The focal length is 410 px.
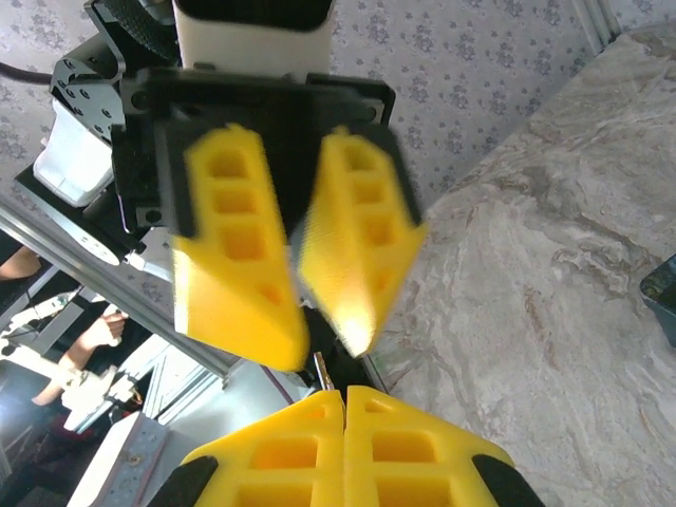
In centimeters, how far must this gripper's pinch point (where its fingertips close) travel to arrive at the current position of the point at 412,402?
43.9

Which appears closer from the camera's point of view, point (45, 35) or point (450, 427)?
point (450, 427)

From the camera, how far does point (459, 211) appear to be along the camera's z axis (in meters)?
0.704

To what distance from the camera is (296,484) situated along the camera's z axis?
0.059 m

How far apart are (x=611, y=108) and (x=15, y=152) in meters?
0.940

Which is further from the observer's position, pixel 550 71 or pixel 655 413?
pixel 550 71

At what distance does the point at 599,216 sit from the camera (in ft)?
1.642

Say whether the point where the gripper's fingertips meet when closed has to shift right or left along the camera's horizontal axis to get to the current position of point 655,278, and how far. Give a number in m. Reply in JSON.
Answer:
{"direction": "right", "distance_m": 0.250}

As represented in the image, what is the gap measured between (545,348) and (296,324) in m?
0.415

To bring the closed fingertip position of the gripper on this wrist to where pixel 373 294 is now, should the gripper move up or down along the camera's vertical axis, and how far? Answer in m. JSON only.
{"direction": "up", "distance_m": 0.025}

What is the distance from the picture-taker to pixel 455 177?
2.814 feet

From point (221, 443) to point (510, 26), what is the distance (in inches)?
35.57

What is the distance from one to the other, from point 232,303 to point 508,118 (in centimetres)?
87.6

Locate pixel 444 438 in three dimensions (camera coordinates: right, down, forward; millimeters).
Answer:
(17, 31, 68)

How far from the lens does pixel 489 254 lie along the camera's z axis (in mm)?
585

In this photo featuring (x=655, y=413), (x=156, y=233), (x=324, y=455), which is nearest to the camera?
(x=324, y=455)

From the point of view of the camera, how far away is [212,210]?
0.333 ft

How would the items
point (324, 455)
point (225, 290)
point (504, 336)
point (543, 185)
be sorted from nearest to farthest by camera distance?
point (324, 455) → point (225, 290) → point (504, 336) → point (543, 185)

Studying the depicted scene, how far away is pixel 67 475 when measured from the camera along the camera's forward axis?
2.635 metres

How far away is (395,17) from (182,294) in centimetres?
76.0

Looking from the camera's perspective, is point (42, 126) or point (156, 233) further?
point (42, 126)

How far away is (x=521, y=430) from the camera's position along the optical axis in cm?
39.1

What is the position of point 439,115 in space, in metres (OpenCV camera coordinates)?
(0.195, -0.269, 0.799)

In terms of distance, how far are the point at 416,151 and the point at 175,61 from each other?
0.660 m

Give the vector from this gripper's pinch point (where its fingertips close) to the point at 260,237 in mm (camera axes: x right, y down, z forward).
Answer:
(-21, -40, 8)

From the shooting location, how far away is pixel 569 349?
413 millimetres

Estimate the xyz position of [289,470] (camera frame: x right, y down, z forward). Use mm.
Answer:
(-7, 32, 61)
